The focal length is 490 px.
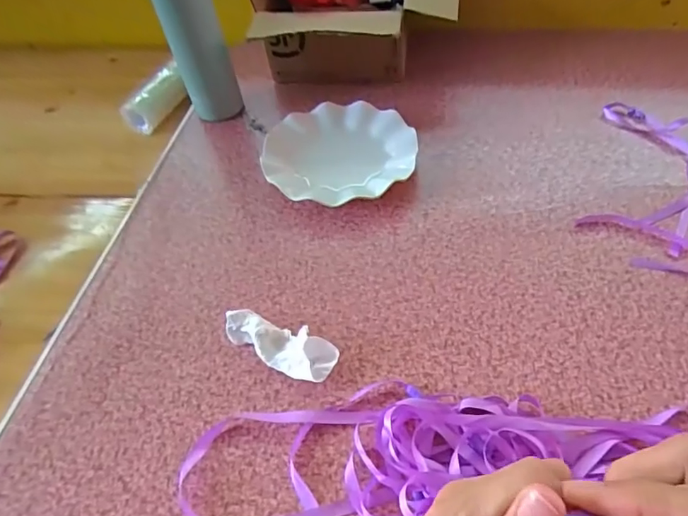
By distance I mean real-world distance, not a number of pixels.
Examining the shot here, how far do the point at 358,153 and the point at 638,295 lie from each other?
0.347m

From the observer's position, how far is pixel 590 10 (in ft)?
2.337

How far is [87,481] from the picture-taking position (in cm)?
39.1

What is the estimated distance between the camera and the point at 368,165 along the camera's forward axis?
0.591 meters

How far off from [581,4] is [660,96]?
197mm

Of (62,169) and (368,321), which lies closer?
(368,321)

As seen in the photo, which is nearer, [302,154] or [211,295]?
[211,295]

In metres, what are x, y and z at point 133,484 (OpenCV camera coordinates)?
(-0.159, 0.173, 0.385)

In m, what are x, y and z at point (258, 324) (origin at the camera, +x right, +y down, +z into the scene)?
(-0.075, 0.058, 0.437)

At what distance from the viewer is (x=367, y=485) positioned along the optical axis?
0.359 metres

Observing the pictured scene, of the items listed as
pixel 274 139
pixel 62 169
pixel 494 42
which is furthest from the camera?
pixel 494 42

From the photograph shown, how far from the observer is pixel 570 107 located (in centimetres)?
62.9

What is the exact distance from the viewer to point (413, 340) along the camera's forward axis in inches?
17.18

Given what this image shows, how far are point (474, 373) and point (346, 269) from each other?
164mm

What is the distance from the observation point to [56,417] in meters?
0.426

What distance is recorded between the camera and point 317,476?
0.372m

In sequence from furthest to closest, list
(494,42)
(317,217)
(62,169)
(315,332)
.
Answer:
(494,42) → (62,169) → (317,217) → (315,332)

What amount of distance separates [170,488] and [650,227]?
1.662 feet

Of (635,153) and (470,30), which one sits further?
(470,30)

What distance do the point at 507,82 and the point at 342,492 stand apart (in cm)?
57.9

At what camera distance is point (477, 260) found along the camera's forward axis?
48.4 centimetres

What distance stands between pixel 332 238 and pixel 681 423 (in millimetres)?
352

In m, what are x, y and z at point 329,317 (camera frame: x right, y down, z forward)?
(-0.013, 0.056, 0.462)
